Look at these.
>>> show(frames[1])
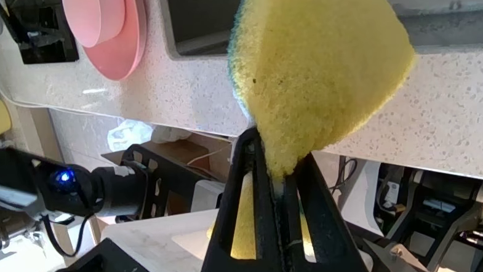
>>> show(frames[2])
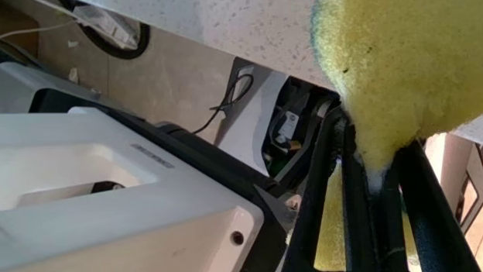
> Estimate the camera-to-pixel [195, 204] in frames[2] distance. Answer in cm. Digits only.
36.7
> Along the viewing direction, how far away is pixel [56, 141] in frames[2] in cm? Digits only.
37.2
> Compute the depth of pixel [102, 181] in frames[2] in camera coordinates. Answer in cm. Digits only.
41.8
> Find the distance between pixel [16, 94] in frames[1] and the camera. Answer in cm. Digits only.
107.9
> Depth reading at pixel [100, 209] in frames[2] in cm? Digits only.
30.3
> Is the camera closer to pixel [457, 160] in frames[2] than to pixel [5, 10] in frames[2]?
Yes
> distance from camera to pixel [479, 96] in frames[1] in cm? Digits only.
29.9
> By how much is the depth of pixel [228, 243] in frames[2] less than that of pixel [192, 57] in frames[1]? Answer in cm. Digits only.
12.4
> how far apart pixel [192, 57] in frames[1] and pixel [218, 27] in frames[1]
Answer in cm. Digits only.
11.0
